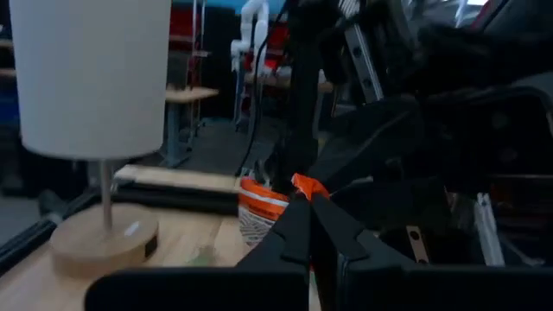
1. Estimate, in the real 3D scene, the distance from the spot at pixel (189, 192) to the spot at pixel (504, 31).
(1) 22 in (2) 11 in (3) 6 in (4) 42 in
(1)
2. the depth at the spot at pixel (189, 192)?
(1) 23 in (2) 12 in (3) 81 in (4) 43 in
(1)
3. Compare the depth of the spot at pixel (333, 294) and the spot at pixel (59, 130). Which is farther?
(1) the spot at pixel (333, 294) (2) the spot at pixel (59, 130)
(2)
